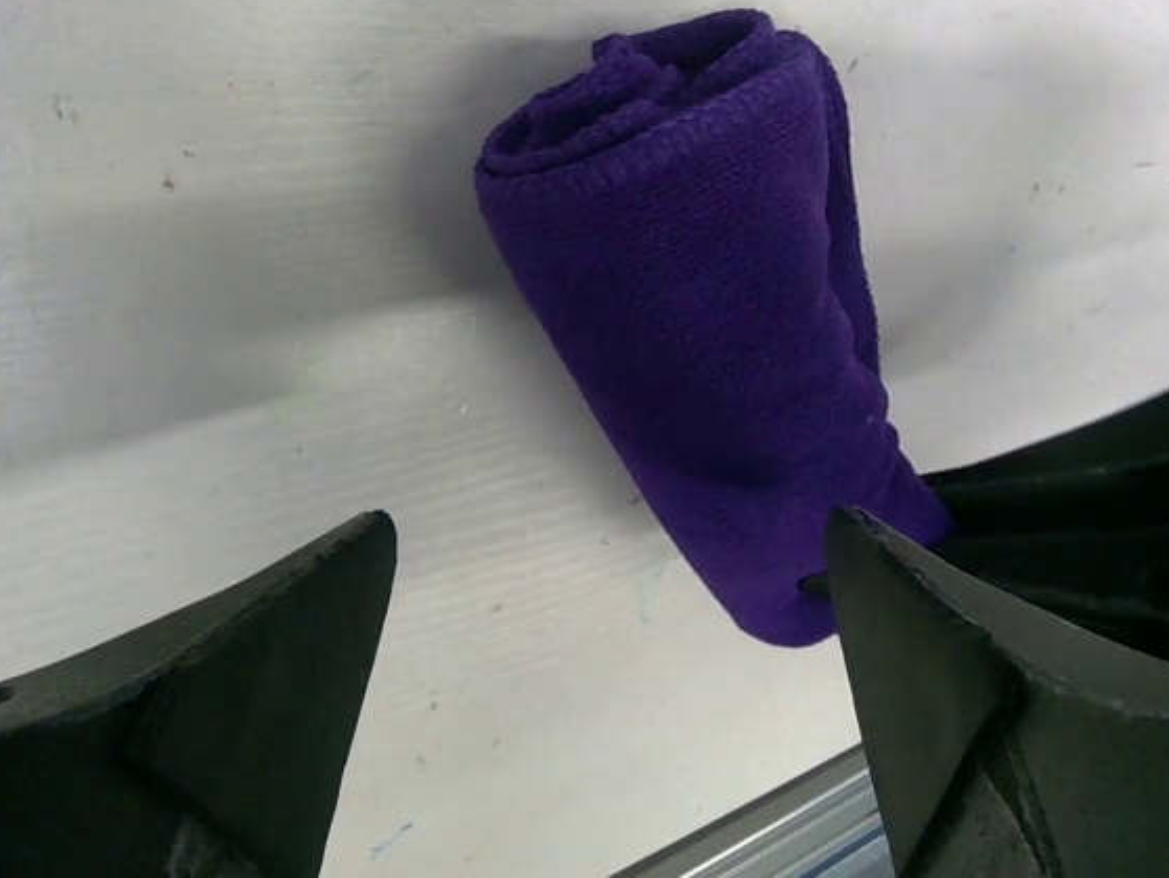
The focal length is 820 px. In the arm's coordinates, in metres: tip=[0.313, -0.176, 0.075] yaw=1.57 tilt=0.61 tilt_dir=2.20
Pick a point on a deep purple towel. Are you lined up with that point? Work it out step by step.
Deep purple towel: pixel (669, 206)
Spot straight below the gripper: (489, 370)
Error right in the picture ≈ 0.014 m
Error up in the picture ≈ 0.054 m
Picture right, in the arm's axes = (cos(yaw), sin(yaw)) = (cos(1.57), sin(1.57)) = (0.001, 1.000)
Picture up, in the arm's axes = (-sin(yaw), cos(yaw)) = (-1.000, 0.001)
Move = error right × picture right + error up × picture up = 0.014 × (0.001, 1.000) + 0.054 × (-1.000, 0.001) = (-0.054, 0.014) m
Target = tip + move = (0.313, -0.176) + (-0.054, 0.014) = (0.259, -0.162) m
Distance to move = √((-0.054)² + 0.014²) = 0.056 m
Lined up (within 0.02 m)? 0.056 ≥ 0.02, so no
